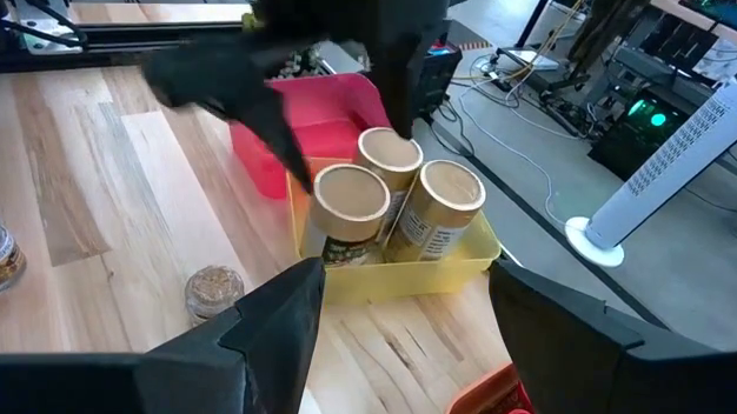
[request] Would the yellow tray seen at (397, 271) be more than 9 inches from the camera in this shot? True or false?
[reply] True.
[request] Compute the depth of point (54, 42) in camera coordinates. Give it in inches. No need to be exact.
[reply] Roughly 18 inches.
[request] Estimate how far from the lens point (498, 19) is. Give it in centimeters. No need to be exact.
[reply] 373 centimeters or so.
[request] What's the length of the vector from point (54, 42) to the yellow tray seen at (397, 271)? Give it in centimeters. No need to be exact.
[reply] They're about 50 centimeters apart.
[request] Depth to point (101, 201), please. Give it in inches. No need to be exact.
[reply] The camera is 14 inches from point (101, 201).
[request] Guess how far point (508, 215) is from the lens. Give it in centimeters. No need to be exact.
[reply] About 186 centimeters.
